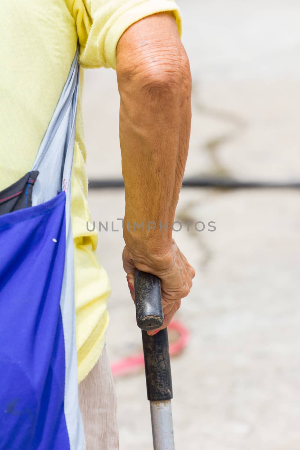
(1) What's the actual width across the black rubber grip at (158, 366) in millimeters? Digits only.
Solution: 31
